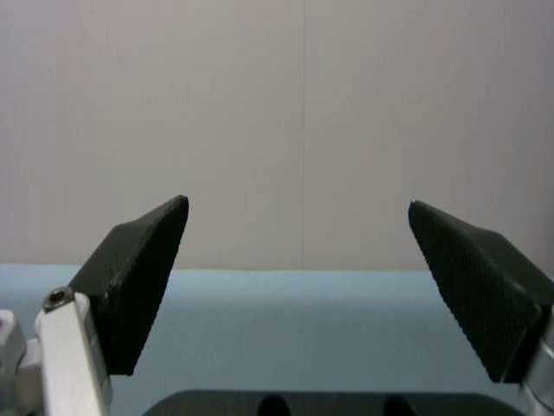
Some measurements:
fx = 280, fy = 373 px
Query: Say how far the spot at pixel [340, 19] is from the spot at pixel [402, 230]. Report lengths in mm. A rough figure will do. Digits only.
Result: 415
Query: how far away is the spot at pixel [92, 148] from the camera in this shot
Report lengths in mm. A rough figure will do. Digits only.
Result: 686
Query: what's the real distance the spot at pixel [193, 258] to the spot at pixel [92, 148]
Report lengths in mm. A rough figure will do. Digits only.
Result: 318
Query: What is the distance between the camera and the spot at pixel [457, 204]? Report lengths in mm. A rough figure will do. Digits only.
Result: 684
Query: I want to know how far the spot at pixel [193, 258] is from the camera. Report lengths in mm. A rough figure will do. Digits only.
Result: 705
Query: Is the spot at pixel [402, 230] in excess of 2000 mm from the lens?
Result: No
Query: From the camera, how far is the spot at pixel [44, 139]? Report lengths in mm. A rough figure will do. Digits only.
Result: 687
